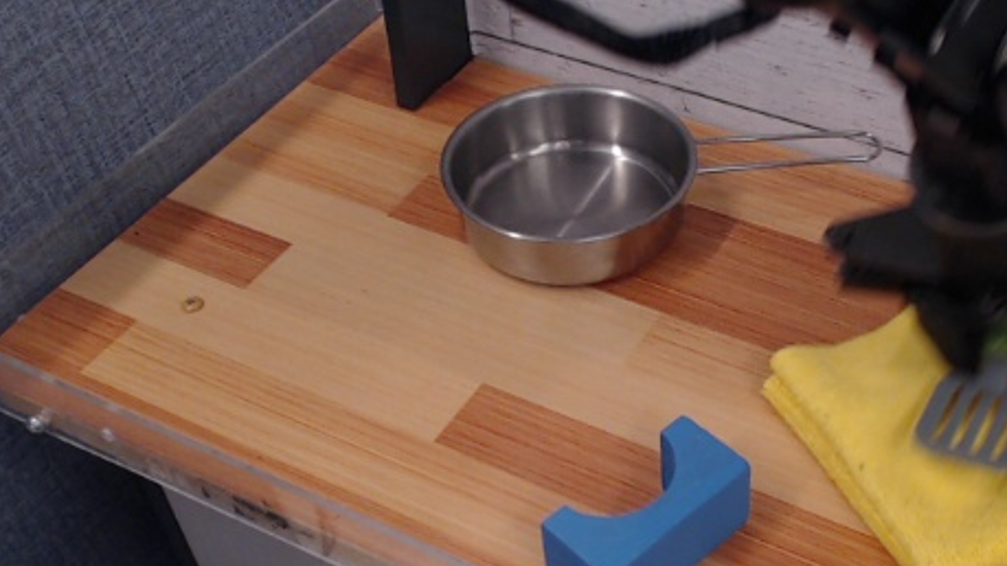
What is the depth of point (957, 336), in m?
0.42
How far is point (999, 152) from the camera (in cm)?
32.1
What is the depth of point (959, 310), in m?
0.41
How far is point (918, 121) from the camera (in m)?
0.33
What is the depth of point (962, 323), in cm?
42.0
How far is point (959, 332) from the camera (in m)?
0.42
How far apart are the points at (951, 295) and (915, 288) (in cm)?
1.1
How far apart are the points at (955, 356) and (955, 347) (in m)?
0.008
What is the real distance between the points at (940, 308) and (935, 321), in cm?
0.7
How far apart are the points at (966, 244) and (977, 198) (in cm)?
2.8
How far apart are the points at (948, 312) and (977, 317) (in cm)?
4.3
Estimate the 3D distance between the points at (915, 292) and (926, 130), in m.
0.09
